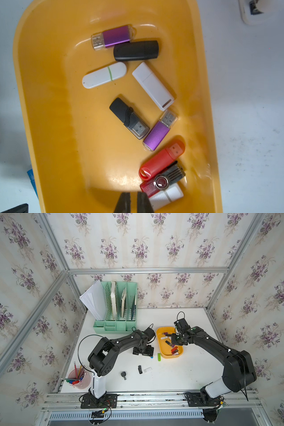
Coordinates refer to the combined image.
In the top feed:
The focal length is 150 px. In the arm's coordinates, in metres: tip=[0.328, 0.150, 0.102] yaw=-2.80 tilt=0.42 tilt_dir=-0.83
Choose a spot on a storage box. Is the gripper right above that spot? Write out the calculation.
Storage box: pixel (58, 98)
Going straight down, the gripper lands at: (142, 153)
Offset right in the image: about -0.103 m
Offset up in the image: about 0.063 m
Image right, in the arm's axes = (cos(yaw), sin(yaw)) = (cos(-2.80), sin(-2.80)) = (-0.942, -0.335)
Image up, in the arm's axes = (-sin(yaw), cos(yaw)) = (0.335, -0.942)
Move = offset right * image right + offset up * image up = -0.103 * (-0.942, -0.335) + 0.063 * (0.335, -0.942) = (0.118, -0.025) m
Goal = tip + move = (0.328, 0.150) + (0.118, -0.025) = (0.446, 0.125) m
Distance to move = sqrt(0.118^2 + (-0.025)^2) = 0.121 m
Lined up (within 0.02 m)? 0.121 >= 0.02, so no
